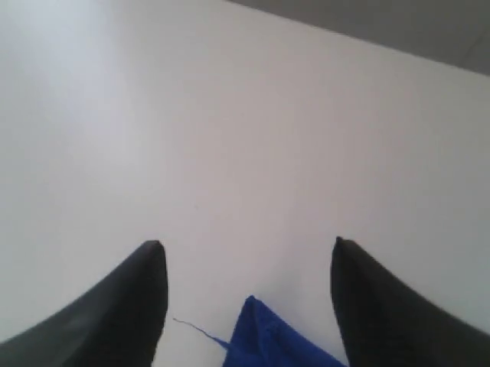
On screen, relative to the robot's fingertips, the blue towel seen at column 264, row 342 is lower.
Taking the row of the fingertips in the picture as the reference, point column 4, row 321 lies below it.
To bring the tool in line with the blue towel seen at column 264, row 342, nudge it right.
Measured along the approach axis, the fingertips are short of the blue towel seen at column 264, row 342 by 73 millimeters.
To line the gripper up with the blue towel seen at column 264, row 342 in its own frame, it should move 11 millimeters to the right and 104 millimeters down.
